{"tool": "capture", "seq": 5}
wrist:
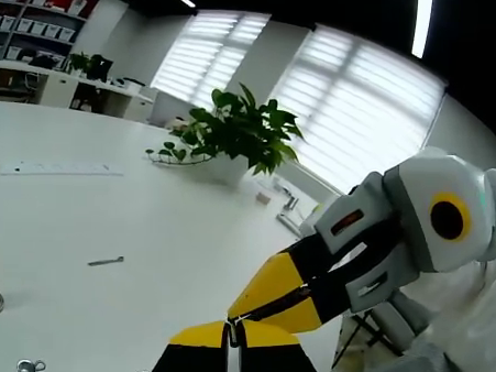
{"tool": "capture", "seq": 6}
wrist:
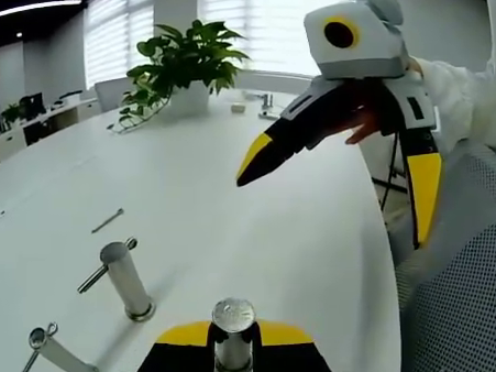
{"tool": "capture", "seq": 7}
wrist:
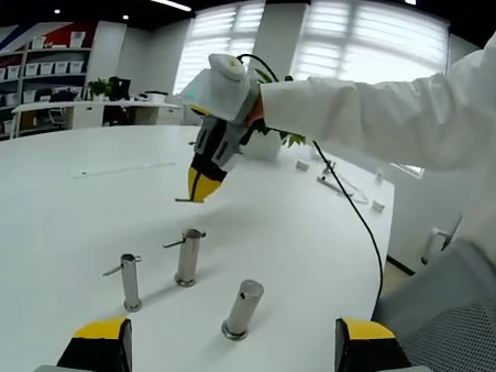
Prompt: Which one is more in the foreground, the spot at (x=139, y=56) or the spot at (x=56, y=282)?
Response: the spot at (x=56, y=282)

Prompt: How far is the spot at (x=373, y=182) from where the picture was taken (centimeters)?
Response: ~128.1 cm

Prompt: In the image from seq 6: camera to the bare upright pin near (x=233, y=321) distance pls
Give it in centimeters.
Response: ~9.1 cm

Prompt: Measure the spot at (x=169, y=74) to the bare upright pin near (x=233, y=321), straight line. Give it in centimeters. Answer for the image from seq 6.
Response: ~76.3 cm

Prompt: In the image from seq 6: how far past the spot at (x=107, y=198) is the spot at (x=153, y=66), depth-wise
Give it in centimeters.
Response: ~36.0 cm

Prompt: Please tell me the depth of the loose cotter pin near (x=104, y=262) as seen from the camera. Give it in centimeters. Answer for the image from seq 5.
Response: ~23.9 cm

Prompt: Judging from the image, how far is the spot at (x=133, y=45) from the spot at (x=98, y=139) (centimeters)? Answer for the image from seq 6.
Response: ~294.4 cm

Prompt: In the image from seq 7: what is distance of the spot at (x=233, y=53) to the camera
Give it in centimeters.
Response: ~309.8 cm

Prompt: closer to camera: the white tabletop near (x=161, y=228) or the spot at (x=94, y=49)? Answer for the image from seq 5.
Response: the white tabletop near (x=161, y=228)

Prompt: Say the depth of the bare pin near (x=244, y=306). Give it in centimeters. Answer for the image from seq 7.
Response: ~17.2 cm

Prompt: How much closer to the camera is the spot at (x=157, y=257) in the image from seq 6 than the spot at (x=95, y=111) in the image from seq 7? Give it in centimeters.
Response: 207.8 cm

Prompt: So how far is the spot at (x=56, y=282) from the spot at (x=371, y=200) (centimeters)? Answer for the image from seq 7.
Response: ~98.6 cm

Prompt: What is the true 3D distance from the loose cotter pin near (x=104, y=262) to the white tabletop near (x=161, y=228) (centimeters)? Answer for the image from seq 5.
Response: ~14.8 cm

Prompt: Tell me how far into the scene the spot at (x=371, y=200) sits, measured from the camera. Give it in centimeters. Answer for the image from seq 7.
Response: ~85.3 cm

